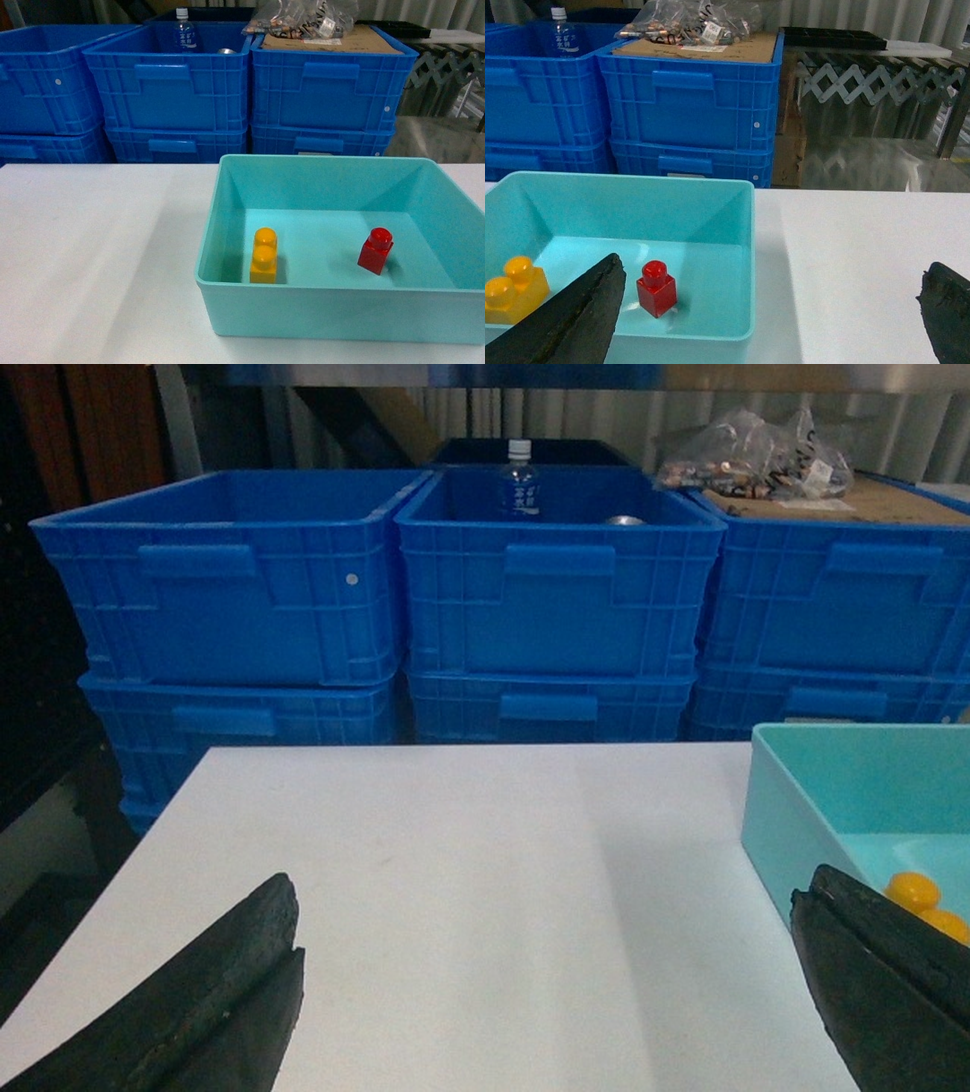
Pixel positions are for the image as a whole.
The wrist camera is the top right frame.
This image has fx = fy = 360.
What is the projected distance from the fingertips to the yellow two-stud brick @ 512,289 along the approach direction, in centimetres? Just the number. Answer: 17.6
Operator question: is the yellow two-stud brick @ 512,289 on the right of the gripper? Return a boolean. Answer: false
